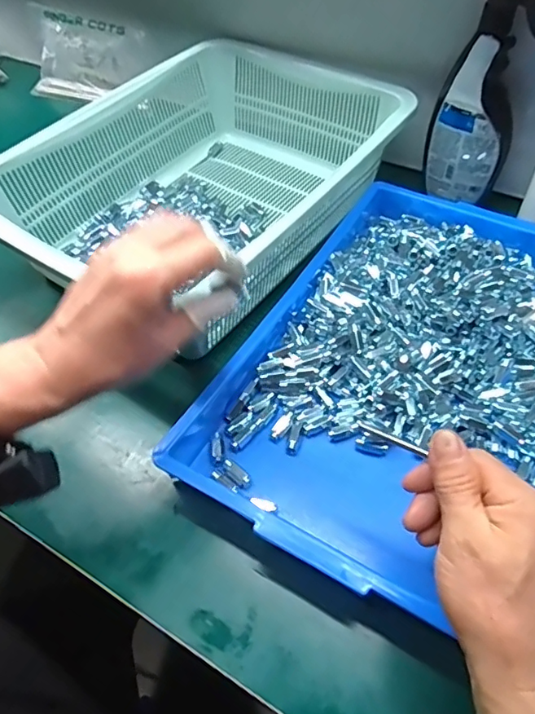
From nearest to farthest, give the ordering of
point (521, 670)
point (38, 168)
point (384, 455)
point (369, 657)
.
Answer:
point (521, 670) → point (369, 657) → point (384, 455) → point (38, 168)

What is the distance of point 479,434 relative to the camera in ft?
1.439

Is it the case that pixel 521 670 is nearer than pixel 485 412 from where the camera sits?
Yes

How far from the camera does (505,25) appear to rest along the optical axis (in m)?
0.506

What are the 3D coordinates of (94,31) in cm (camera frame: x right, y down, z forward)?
(-25.7, -48.5, 79.2)

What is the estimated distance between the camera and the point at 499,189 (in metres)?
0.616

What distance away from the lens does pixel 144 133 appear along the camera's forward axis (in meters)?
0.671

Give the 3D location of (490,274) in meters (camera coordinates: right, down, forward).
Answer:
(0.212, -0.078, 0.490)

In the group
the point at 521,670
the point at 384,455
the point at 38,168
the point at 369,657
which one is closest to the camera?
the point at 521,670

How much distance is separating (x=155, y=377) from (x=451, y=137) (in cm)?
42.6

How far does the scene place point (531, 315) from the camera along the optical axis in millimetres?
477

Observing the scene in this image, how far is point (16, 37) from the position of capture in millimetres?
905

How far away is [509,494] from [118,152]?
0.585 metres

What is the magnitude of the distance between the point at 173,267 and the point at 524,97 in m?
0.465

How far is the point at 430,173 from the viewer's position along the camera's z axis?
63.5cm

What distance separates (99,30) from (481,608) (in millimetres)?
882

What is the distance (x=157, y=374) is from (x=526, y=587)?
36.6 cm

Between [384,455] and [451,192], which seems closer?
[384,455]

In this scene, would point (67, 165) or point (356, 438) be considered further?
point (67, 165)

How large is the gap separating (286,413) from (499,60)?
16.45 inches

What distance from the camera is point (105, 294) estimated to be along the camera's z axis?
0.312 m

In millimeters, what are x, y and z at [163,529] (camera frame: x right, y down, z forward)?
(-85, 142, 429)

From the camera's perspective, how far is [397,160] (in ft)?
2.189
